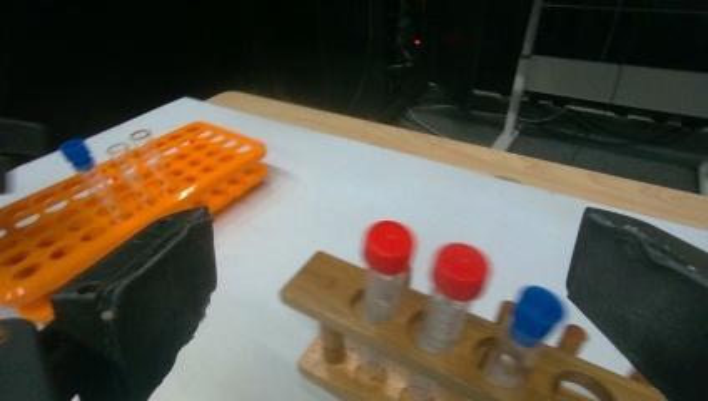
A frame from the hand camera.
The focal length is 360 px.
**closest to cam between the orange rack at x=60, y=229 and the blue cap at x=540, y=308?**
The blue cap

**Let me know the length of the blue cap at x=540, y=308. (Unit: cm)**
2.1cm

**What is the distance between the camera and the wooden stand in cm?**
18.2cm

